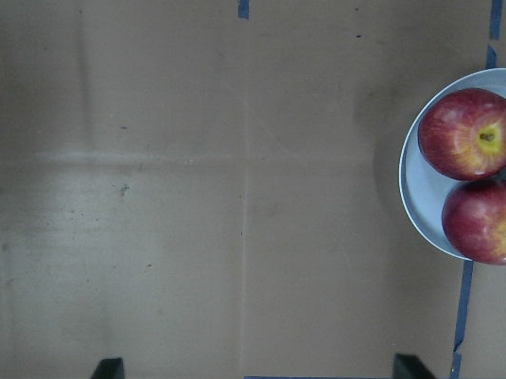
Q1. Suppose a robot must pull the apple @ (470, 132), not push it, so it ends up further off-centre in the image. Which side of the apple should the gripper hold, right or left?
A1. Right.

Q2. Panning which way, left or right, would be sensible if you want the apple centred in the shot?
A2. Right.

